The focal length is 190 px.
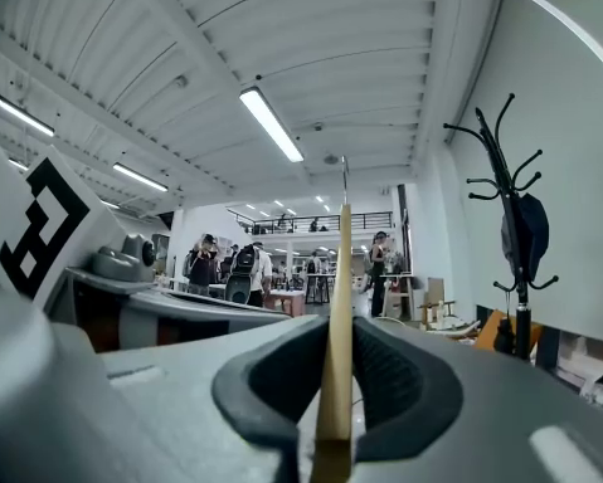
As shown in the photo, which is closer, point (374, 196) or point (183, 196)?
point (374, 196)

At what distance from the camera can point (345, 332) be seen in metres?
0.099

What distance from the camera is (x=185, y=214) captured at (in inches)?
193.18

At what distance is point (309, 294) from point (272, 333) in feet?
15.333

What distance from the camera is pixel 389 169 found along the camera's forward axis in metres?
2.934

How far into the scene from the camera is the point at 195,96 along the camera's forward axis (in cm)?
175.1

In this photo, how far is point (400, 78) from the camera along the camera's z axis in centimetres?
130.9

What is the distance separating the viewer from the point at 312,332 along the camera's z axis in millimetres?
94

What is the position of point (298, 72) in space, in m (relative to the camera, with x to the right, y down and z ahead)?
(-0.102, -1.615, 1.448)

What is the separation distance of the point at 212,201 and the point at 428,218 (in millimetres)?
4568

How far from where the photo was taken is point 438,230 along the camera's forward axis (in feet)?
6.128

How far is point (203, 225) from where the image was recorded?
16.337 feet

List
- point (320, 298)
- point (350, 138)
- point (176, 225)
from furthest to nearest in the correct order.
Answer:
point (176, 225) > point (320, 298) > point (350, 138)

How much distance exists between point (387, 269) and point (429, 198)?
175.7 cm

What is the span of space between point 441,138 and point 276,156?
248.9cm

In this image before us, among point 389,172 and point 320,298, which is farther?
point 320,298

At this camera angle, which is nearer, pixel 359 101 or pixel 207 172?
pixel 359 101

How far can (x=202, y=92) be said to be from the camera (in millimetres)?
1708

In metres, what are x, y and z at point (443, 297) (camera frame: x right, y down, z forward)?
(1.594, 0.693, 1.770)

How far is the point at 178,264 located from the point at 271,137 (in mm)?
4338

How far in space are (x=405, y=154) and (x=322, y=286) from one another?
3397mm

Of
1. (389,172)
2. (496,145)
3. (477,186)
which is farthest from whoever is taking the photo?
(389,172)

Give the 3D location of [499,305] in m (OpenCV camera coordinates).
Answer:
(1.431, 0.532, 0.923)
